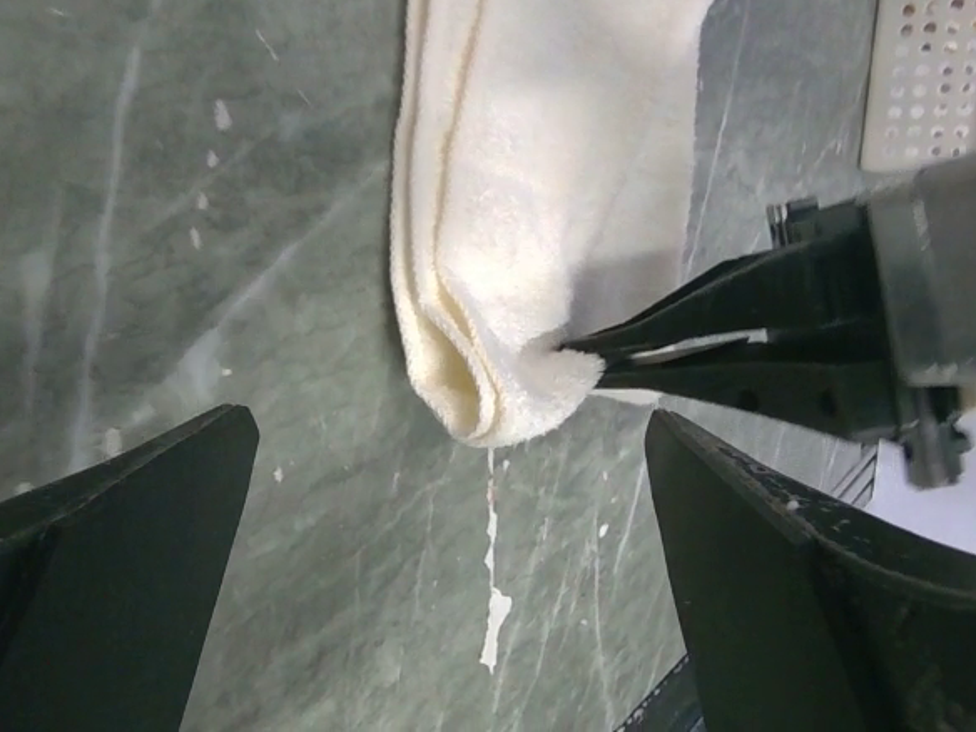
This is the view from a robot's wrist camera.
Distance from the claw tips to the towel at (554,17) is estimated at 6.4 in.
